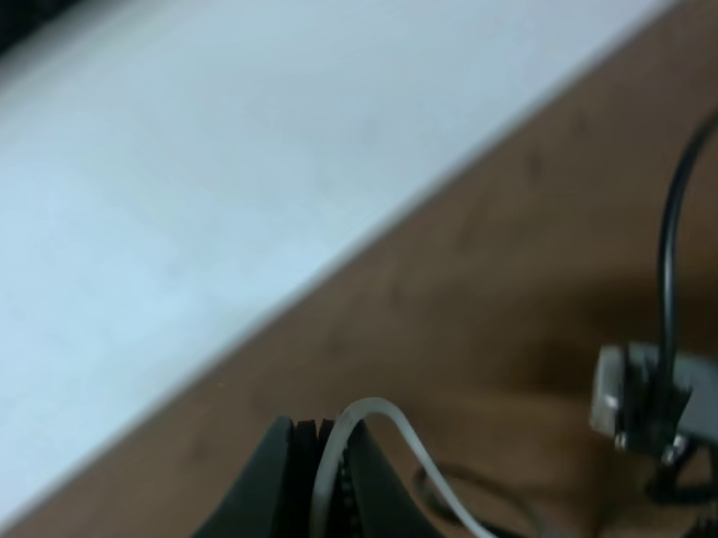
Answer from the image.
[INFO] the spot at pixel (x=24, y=178) camera depth: 39.3 cm.
[INFO] depth at the spot at pixel (x=181, y=390): 60.3 cm.
[INFO] depth to the spot at pixel (x=255, y=290): 59.7 cm.
[INFO] the spot at pixel (x=267, y=244) or the spot at pixel (x=89, y=115) farther away: The spot at pixel (x=267, y=244).
